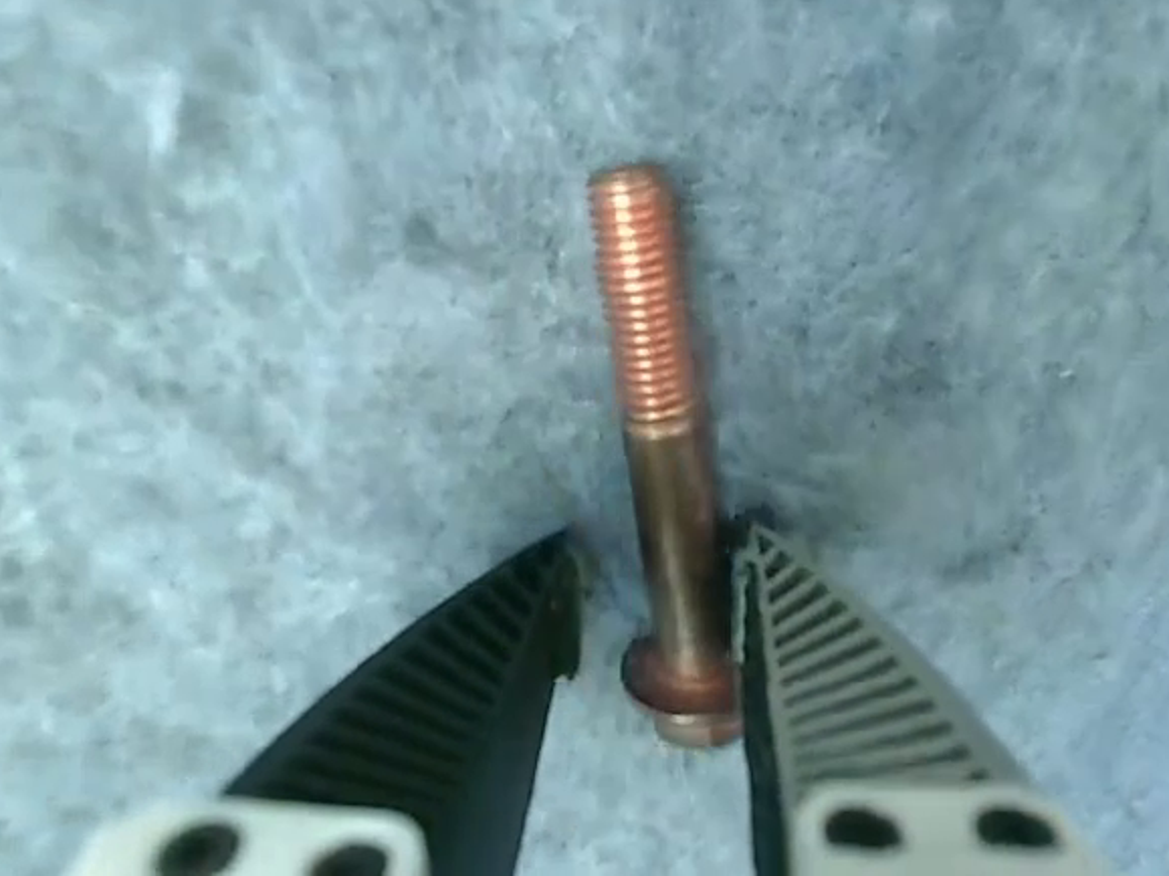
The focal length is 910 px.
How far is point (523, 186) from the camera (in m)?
0.098
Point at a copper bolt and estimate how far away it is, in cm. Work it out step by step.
Location: (663, 432)
Opposite edges: (629, 167), (686, 741)
Span in pixels = √((686 − 629)² + (741 − 167)²) = 577 px
Actual span ≈ 7.2 cm
Distance from the camera = focal length × actual span ÷ span in pixels = 910 × 7.2 ÷ 577 = 11.4 cm
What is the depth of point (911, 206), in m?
0.114
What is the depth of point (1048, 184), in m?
0.118
